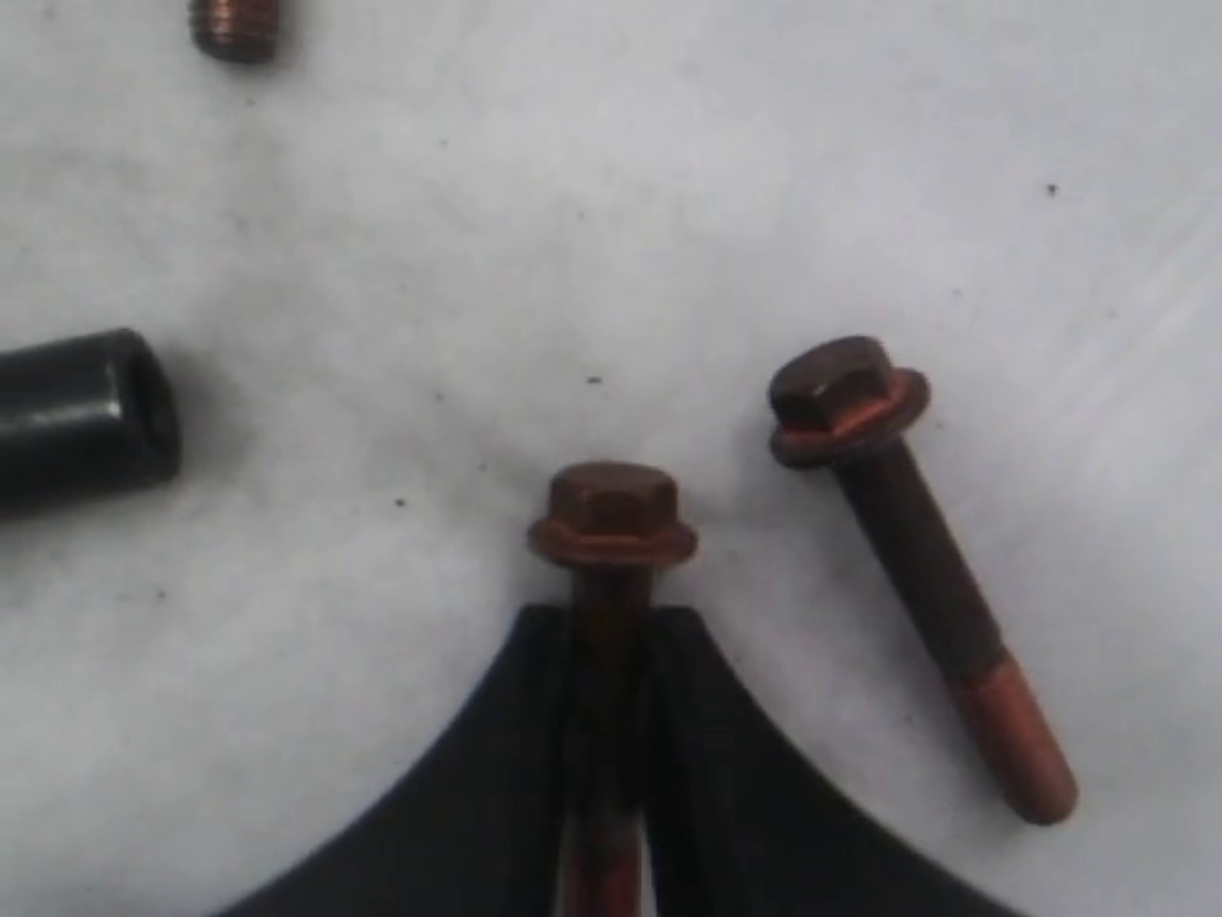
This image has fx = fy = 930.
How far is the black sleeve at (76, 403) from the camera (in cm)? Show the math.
Real span ≈ 1.7 cm
Opposite edges: (63, 341), (96, 498)
Span in pixels = √((96 - 63)² + (498 - 341)²) = 160 px
Depth = focal length × real span / span in pixels = 930 × 1.7 / 160 = 9.9 cm
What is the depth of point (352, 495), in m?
0.114
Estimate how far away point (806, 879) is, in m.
0.064
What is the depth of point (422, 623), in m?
0.117
